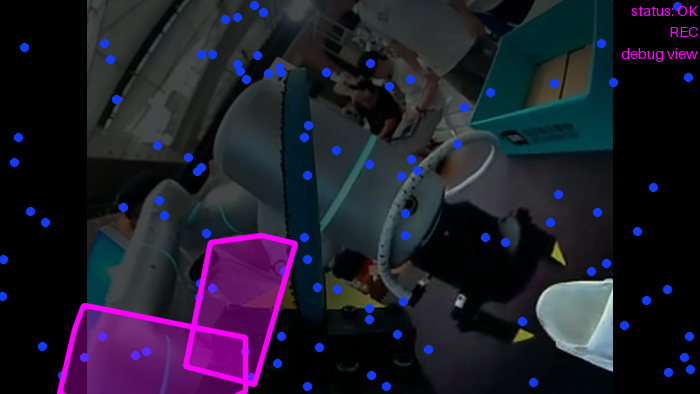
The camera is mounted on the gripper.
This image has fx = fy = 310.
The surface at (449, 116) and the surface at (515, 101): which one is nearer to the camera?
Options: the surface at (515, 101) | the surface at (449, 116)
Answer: the surface at (515, 101)
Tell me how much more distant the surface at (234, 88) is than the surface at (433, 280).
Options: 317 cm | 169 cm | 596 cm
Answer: 596 cm
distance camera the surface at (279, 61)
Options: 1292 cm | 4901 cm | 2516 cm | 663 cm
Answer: 663 cm
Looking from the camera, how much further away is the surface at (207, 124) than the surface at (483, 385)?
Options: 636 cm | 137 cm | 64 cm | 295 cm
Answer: 636 cm
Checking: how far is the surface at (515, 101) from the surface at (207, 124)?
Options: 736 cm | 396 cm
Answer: 736 cm
